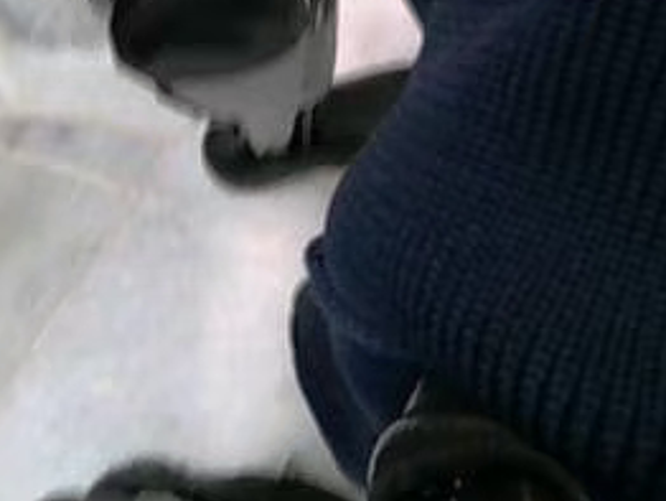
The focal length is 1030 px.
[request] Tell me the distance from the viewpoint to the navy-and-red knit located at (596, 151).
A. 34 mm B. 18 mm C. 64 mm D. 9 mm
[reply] C
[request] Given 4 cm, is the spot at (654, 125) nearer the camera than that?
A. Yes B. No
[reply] B
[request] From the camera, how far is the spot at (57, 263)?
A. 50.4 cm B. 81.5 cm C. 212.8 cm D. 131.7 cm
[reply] B
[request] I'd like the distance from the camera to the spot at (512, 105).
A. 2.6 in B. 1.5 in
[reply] A
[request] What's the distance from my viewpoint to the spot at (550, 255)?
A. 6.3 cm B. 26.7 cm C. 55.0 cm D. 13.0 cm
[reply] A
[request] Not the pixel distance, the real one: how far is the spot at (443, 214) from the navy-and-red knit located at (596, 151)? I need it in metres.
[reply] 0.011 m
